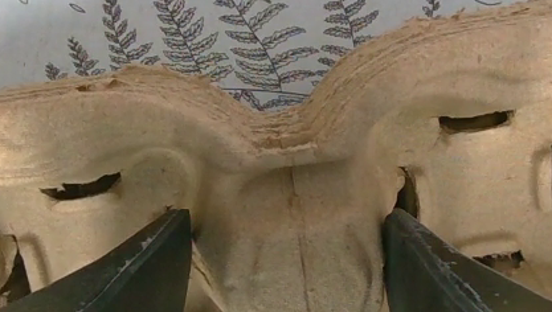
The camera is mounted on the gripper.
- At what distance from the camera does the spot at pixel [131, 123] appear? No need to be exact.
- 12 cm
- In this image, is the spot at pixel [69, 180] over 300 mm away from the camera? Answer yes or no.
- no
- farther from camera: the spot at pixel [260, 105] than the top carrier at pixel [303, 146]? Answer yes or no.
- yes
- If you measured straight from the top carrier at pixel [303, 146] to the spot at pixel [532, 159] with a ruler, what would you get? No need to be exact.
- 6 cm
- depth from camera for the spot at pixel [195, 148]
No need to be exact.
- 13 cm
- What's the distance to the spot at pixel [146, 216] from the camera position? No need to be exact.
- 15 cm
